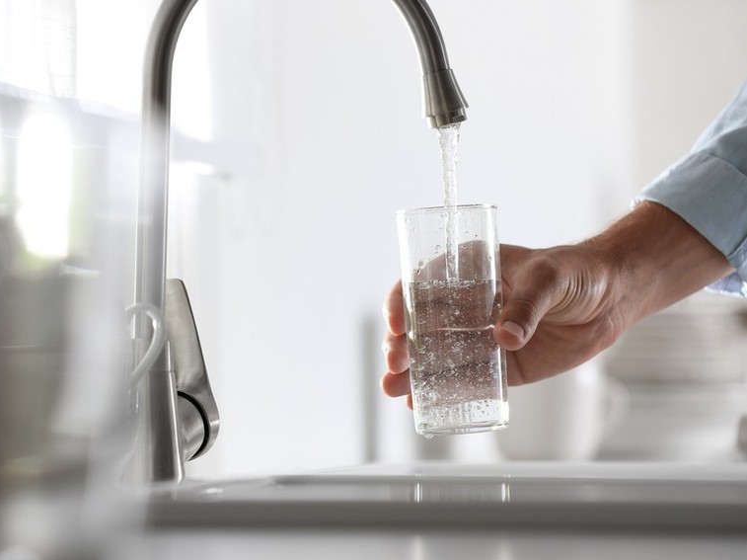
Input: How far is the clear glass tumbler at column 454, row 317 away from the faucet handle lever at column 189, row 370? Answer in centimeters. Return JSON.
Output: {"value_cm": 17.0}
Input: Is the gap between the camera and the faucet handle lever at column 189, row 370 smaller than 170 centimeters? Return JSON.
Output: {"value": true}
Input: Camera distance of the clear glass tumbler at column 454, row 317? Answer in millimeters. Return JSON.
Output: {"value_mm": 937}
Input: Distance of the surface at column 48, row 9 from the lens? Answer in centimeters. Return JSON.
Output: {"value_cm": 91.7}
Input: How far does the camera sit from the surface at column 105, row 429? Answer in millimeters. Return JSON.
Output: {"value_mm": 558}
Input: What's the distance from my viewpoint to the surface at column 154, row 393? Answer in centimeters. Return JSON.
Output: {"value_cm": 85.5}
